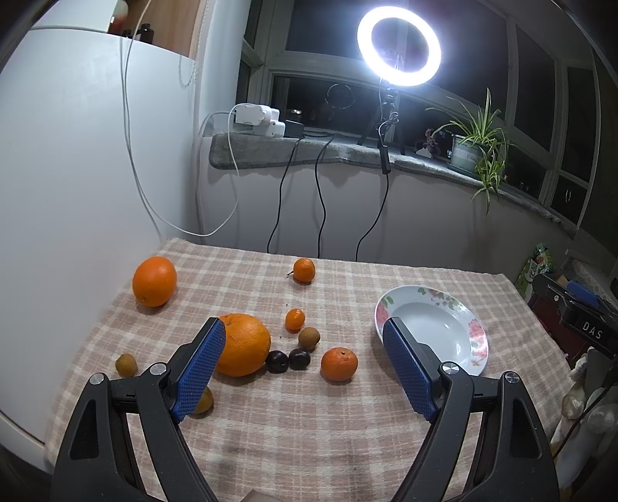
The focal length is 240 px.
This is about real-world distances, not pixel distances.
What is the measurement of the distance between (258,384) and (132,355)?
158 mm

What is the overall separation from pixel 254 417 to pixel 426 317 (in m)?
0.274

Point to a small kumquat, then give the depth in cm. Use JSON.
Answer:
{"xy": [295, 319], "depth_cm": 28.6}

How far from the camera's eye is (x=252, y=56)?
29.45 inches

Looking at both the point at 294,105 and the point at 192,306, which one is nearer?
the point at 192,306

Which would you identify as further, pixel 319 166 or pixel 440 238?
pixel 440 238

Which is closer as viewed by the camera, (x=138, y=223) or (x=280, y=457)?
(x=280, y=457)

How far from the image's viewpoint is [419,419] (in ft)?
0.614

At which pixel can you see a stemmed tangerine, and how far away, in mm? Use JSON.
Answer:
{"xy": [303, 270], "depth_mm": 362}

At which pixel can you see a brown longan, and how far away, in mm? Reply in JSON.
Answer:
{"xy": [309, 338], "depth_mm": 262}

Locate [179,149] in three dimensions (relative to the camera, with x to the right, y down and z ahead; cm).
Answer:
(-27.3, -23.4, 43.1)

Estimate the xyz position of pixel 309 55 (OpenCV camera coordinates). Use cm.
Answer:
(2.6, -103.7, 90.4)

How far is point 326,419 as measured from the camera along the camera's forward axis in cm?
19.1

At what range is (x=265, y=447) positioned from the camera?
15.9cm

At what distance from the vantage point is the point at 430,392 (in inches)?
2.41

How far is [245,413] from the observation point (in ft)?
0.615

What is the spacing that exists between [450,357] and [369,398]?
0.135 metres

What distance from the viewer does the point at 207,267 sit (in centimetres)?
37.8

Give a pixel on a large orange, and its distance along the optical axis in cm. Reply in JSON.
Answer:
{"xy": [245, 349], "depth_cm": 20.4}

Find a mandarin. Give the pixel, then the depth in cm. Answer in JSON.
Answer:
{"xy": [339, 364], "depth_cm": 22.2}

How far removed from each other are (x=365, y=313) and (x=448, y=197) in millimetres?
446

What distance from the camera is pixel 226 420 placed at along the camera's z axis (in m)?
0.178
